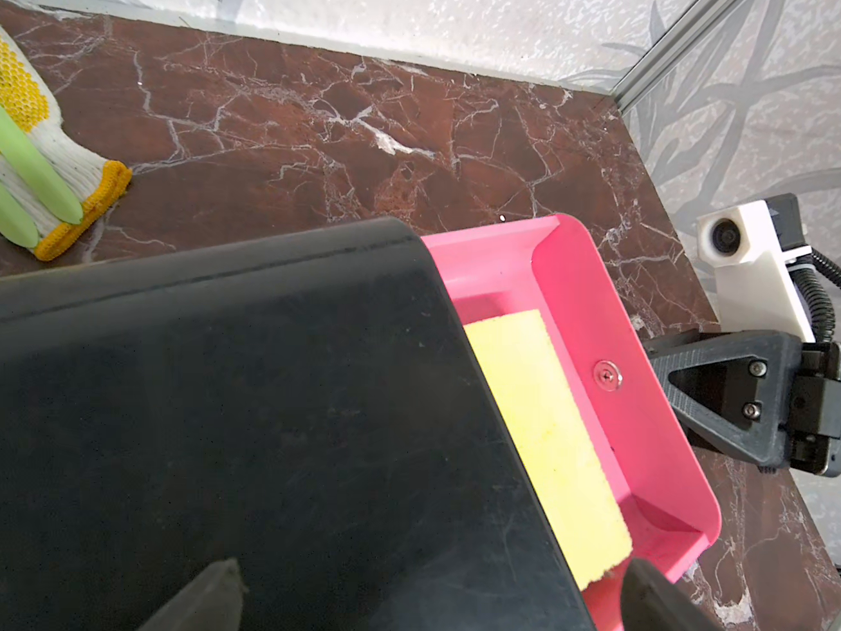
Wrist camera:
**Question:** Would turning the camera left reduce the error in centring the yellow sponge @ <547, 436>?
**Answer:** no

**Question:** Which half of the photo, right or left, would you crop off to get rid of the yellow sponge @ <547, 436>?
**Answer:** right

